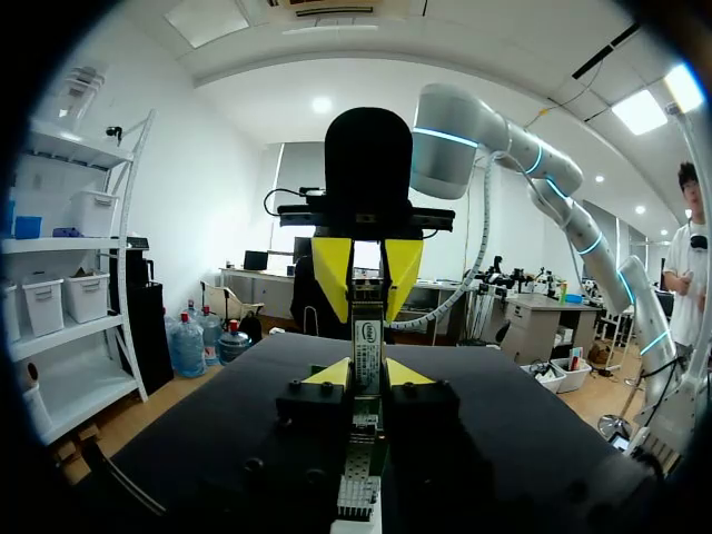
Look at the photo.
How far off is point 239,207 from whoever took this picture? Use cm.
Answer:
268.9 cm
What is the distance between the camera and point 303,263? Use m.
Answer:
1.986 m
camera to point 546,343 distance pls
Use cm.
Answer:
152.8 cm
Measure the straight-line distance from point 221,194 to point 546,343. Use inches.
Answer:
145.1 in
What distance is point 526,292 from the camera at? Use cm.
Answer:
238.1 cm
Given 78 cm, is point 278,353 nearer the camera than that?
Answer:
yep
